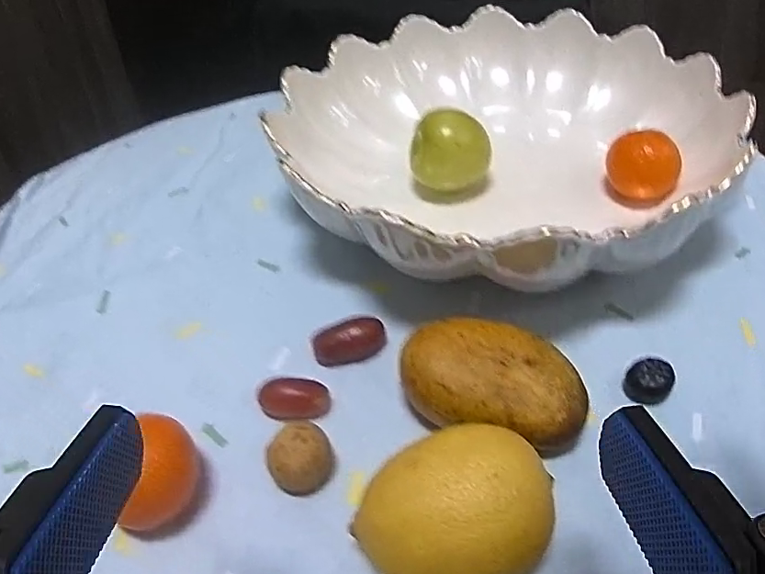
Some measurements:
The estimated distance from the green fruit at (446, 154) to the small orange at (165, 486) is 22cm.
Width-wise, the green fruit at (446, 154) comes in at 5cm.
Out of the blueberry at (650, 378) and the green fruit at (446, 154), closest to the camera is the blueberry.
